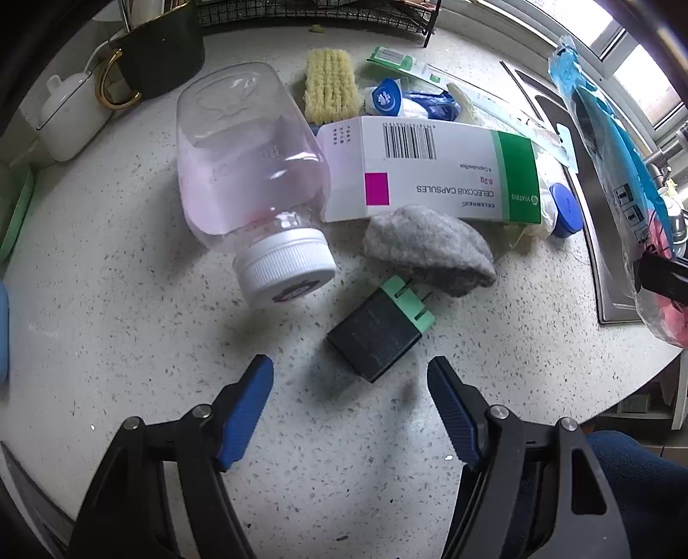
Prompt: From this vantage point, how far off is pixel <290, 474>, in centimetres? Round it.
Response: Approx. 10 centimetres

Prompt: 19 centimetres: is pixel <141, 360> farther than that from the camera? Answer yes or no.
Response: No

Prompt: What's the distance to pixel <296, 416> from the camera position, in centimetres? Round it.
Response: Approx. 11 centimetres

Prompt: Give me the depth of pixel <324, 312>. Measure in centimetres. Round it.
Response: Approx. 12 centimetres

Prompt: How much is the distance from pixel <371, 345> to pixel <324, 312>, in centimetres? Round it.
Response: Approx. 3 centimetres

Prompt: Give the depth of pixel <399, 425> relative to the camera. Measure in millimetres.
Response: Approx. 111 millimetres

